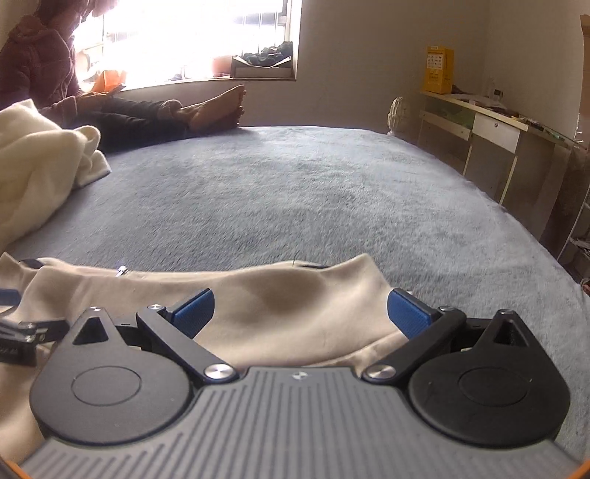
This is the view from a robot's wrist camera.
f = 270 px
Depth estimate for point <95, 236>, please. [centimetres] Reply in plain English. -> In camera coordinates, point <95, 236> has a depth of 29.9 cm.
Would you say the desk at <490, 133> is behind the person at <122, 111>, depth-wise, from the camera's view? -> Yes
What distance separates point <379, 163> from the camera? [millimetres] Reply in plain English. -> In camera coordinates, point <379, 163> has a depth of 592 mm.
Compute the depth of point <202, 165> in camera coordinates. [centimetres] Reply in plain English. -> Point <202, 165> has a depth from the camera of 51.1 cm.
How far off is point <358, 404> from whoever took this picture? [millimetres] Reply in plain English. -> Point <358, 404> has a depth from the camera of 46 mm.
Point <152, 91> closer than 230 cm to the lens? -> Yes
